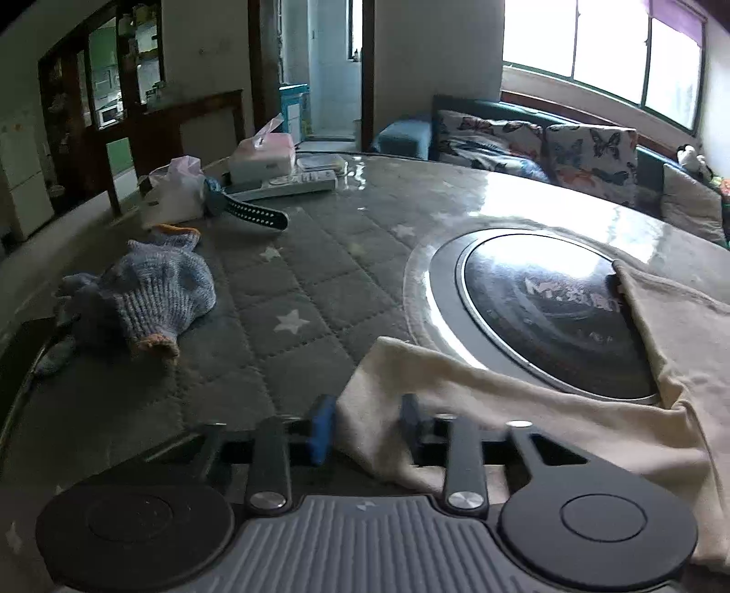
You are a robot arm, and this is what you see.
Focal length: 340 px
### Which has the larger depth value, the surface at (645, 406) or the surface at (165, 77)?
surface at (165, 77)

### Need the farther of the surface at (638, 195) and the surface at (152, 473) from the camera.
surface at (638, 195)

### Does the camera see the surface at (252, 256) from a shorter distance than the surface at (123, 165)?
Yes

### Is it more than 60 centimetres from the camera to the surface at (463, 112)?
Yes

